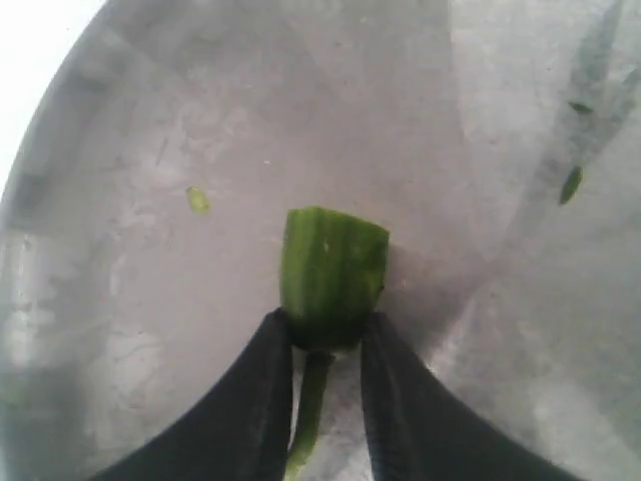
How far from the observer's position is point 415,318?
13.0 cm

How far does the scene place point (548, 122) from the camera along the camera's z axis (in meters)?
0.138

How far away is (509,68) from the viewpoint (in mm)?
143

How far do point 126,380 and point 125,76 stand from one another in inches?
3.40

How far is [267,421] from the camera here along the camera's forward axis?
0.073 metres

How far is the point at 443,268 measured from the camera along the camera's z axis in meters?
0.132

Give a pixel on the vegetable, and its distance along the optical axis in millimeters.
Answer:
[334, 272], 114 millimeters

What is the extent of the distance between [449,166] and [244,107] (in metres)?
0.063

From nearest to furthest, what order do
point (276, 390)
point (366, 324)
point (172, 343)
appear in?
1. point (276, 390)
2. point (366, 324)
3. point (172, 343)

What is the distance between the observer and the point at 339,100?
14.7 cm

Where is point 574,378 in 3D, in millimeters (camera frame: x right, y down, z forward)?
(62, 39, 121)

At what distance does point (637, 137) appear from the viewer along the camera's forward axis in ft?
0.439

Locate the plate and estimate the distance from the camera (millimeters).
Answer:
[150,150], 147 millimeters

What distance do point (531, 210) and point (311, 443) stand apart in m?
0.093

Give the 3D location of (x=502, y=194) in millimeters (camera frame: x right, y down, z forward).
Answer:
(50, -6, 135)

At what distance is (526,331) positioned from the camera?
12.5 cm

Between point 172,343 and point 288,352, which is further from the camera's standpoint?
point 172,343

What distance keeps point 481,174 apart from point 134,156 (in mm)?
100

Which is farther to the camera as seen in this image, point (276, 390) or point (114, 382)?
point (114, 382)
